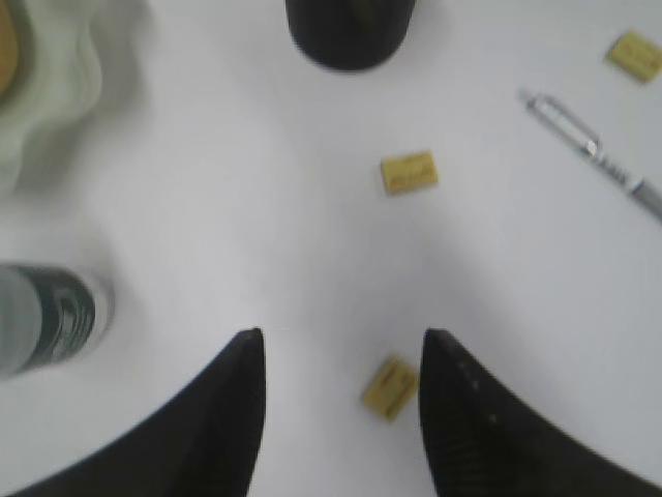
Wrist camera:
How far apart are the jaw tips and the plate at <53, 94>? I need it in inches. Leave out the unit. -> 10.9
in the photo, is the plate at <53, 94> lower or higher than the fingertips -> higher
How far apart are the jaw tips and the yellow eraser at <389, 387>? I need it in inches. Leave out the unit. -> 7.2
